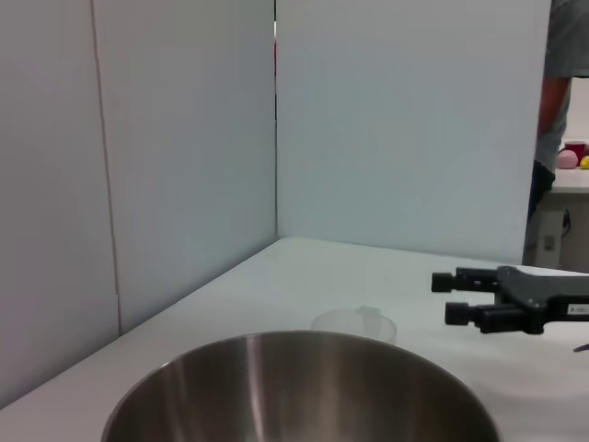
Q1. Checking: how far is the bowl at (294, 387) from my camera right now in inches? Answer in JSON.
A1. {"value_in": 16.0}

Q2. how far is it the bowl at (294, 387) to the surface at (138, 52)
Report lengths in inches. Answer in JSON.
A2. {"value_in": 15.6}

Q3. What is the direct line distance between the surface at (206, 414) and the surface at (166, 217) in inches? Answer in JSON.
A3. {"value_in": 13.2}

